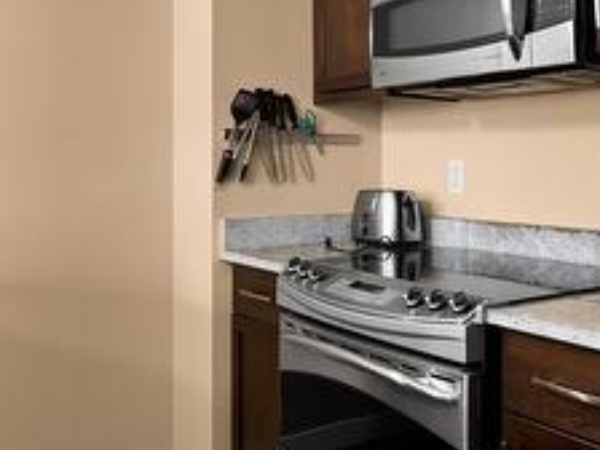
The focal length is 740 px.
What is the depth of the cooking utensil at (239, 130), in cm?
249.4
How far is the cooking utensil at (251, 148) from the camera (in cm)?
252.3
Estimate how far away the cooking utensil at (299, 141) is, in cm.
268.5
